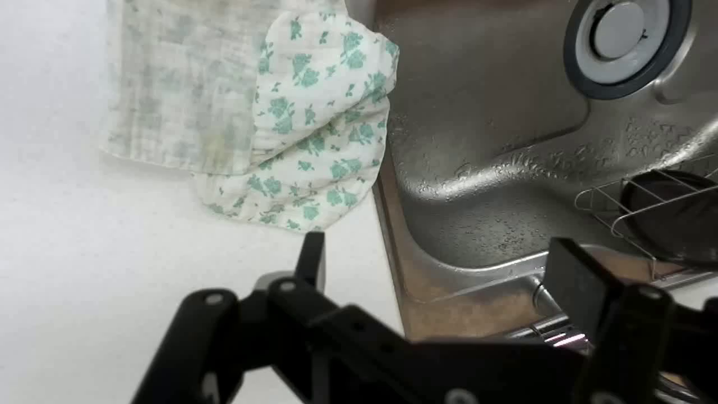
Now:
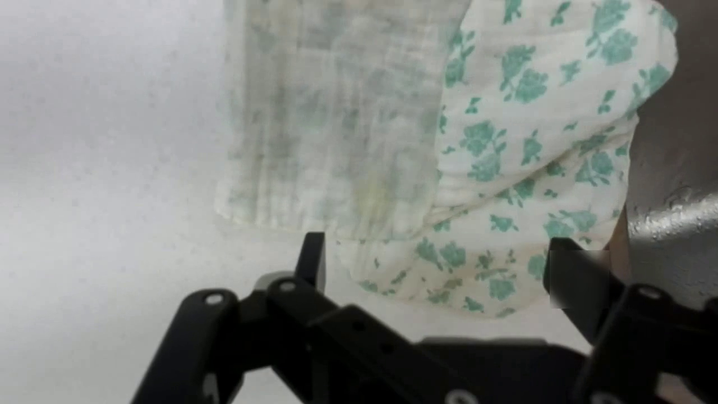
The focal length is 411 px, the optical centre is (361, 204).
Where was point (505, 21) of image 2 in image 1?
[291, 38]
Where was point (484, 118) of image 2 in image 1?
[282, 95]
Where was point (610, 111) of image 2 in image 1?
[352, 96]
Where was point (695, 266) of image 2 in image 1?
[467, 215]
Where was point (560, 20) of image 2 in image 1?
[324, 41]
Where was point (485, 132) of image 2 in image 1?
[282, 103]
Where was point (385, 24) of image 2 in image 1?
[219, 31]
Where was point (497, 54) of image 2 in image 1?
[289, 57]
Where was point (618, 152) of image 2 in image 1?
[379, 125]
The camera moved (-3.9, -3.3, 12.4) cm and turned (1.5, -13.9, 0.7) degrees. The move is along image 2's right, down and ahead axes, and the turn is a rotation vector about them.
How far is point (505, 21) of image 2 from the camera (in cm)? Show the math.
Same point in image 1: (291, 38)
Lens distortion: small
With the camera's turn undone = (291, 38) rotated by (-1.5, 13.9, -0.7) degrees = (390, 53)
Parallax in x = 390 - 505 = -115 px
Pixels from centre = 390 - 361 = 29 px
Depth = (focal length × move right - pixels from centre × move ahead) / parallax = (411 × (-3.9) - 29 × 12.4) / (-115) = (-1602.9 - 359.6) / (-115) = -1962.5 / (-115) = 17.1 cm
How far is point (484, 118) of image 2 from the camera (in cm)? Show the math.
Same point in image 1: (282, 95)
Lens distortion: small
With the camera's turn undone = (282, 95) rotated by (-1.5, 13.9, -0.7) degrees = (382, 109)
Parallax in x = 382 - 484 = -102 px
Pixels from centre = 382 - 361 = 21 px
Depth = (focal length × move right - pixels from centre × move ahead) / parallax = (411 × (-3.9) - 21 × 12.4) / (-102) = (-1602.9 - 260.4) / (-102) = -1863.3 / (-102) = 18.3 cm
